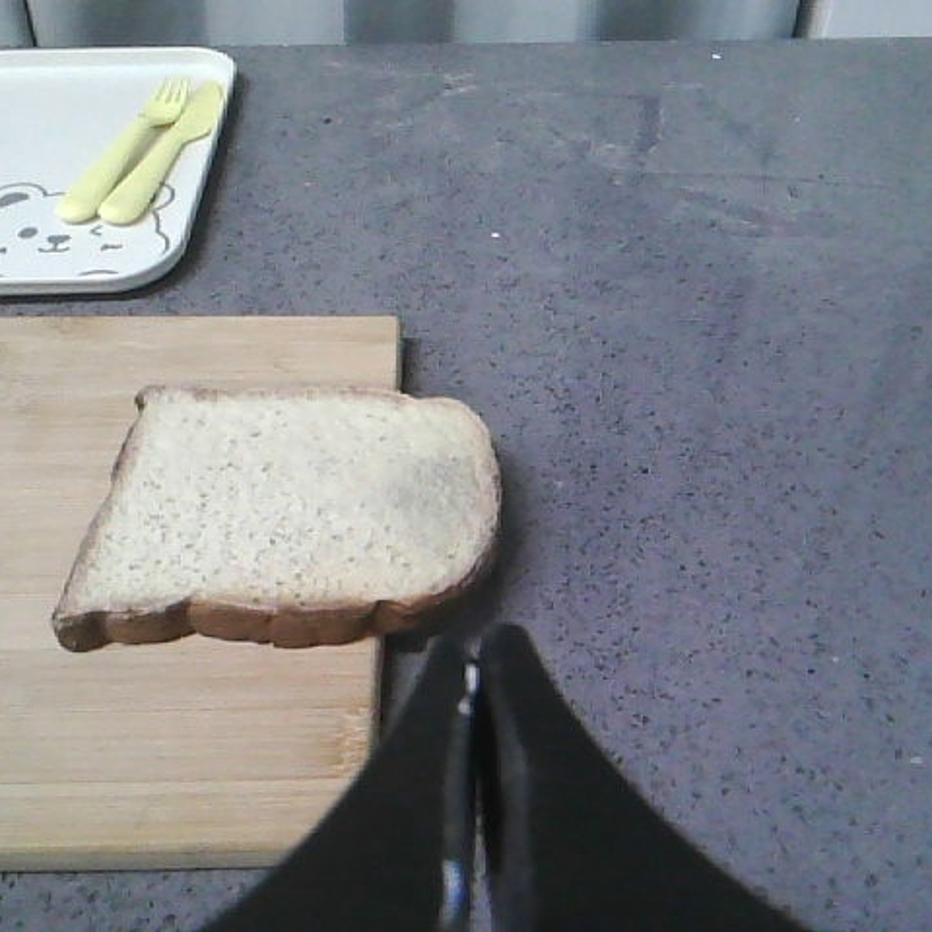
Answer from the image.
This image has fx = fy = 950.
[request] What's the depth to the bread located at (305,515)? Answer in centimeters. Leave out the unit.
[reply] 33.0
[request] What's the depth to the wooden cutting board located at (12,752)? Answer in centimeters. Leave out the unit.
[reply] 28.6
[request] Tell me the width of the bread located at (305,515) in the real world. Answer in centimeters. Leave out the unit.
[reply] 13.8
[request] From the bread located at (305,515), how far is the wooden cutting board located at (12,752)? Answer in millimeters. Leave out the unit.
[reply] 112
